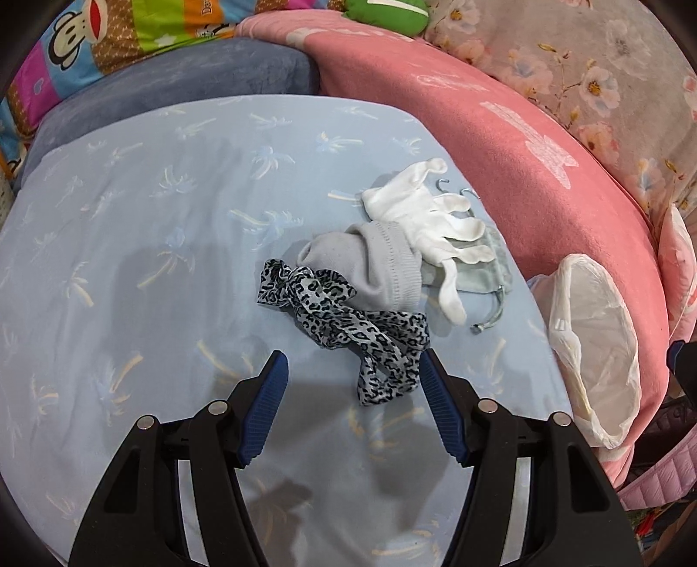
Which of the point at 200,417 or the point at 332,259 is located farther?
the point at 332,259

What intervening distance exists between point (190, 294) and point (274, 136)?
7.22 inches

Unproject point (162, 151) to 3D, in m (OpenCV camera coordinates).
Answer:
(-0.197, -0.138, 0.197)

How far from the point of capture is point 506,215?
356mm

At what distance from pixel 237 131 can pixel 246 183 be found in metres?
0.093

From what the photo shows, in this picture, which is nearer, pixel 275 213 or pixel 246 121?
pixel 275 213

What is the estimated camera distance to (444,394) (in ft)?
0.281

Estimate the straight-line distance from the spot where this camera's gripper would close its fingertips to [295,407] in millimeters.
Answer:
44

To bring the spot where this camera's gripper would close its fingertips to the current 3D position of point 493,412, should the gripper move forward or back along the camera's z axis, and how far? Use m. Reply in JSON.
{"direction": "back", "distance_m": 0.060}

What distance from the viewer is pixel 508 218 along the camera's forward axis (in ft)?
1.168

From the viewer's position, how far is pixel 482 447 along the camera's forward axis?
6.1 cm

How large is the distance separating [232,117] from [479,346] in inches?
13.31

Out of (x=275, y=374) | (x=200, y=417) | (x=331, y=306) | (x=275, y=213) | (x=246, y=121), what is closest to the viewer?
(x=200, y=417)

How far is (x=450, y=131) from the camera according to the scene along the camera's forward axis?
353 mm

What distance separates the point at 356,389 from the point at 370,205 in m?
0.135

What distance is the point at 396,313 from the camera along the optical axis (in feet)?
0.466

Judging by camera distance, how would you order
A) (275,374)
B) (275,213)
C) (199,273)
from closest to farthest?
(275,374) → (199,273) → (275,213)

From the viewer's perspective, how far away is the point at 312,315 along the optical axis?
13.4 cm

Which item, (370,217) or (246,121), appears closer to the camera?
(370,217)

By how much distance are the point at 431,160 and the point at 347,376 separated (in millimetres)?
184

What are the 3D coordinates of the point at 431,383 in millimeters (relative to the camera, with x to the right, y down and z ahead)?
(31, 40, 101)

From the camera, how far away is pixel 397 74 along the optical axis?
36.1cm

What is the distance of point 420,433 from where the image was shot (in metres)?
0.138

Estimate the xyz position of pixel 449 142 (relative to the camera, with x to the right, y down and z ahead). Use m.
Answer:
(0.151, -0.226, 0.365)

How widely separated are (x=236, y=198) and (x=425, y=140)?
0.832 feet

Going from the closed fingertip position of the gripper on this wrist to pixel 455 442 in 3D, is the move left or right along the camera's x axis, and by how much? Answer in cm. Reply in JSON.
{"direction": "right", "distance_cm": 3.2}

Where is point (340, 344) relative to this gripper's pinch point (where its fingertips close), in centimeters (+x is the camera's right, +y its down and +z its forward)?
(-0.8, 0.0, 2.4)
